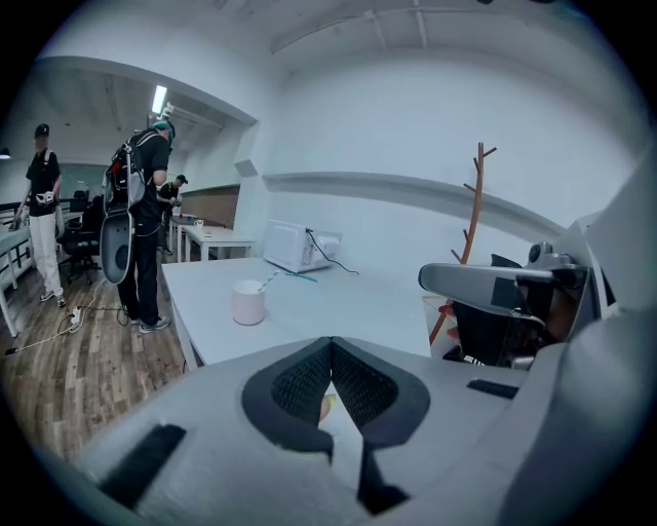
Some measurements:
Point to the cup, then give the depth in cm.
x=247, y=303, 32.9 centimeters

